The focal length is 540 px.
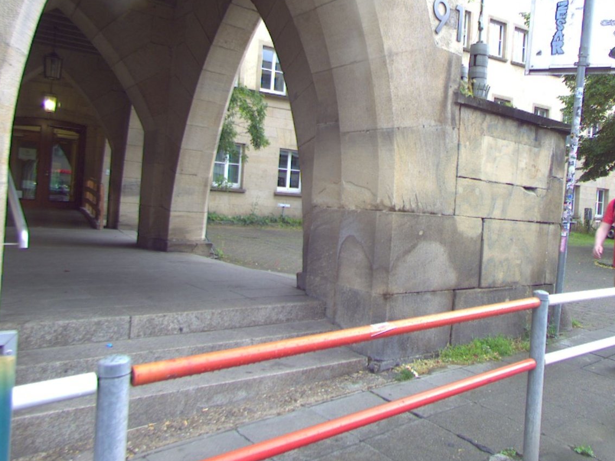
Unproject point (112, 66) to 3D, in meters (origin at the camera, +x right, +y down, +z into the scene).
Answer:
(-2.90, -2.36, 8.18)

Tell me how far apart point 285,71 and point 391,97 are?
1.95 metres

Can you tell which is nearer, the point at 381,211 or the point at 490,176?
the point at 381,211

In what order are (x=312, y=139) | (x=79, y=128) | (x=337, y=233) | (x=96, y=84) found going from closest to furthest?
(x=337, y=233) → (x=312, y=139) → (x=96, y=84) → (x=79, y=128)

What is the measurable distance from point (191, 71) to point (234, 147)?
1330 mm

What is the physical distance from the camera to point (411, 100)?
162 inches

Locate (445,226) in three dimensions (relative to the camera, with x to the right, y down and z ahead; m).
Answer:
(1.16, -0.03, 4.44)

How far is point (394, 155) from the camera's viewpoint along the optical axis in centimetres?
407

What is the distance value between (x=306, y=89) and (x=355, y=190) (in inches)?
58.4

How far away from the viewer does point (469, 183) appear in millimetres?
4598

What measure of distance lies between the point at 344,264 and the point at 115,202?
899 cm

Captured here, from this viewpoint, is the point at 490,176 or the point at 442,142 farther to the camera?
the point at 490,176

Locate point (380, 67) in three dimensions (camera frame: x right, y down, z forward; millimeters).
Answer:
(547, -1177, 3953)

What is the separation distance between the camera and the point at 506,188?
490 cm

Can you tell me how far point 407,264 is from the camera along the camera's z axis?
4176 millimetres

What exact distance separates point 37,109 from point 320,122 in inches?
539

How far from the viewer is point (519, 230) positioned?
5.08 m

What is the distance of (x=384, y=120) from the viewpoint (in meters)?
4.04

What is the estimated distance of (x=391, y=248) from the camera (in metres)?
4.08

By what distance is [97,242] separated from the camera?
8501 mm

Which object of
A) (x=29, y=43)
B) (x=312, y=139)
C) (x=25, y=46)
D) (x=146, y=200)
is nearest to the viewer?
(x=29, y=43)

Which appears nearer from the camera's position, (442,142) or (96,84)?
(442,142)

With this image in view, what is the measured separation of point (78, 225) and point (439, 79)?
9573 millimetres
